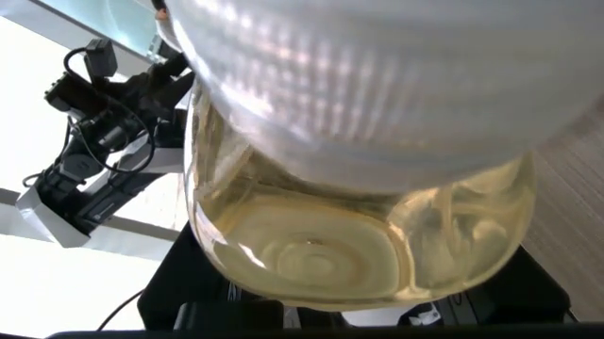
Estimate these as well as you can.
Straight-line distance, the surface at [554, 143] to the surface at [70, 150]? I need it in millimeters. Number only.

631

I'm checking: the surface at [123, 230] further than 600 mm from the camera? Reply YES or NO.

YES.

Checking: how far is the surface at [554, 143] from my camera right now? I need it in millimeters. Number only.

317

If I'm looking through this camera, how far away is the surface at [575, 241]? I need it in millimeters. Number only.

273

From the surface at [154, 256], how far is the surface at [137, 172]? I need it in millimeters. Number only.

1385

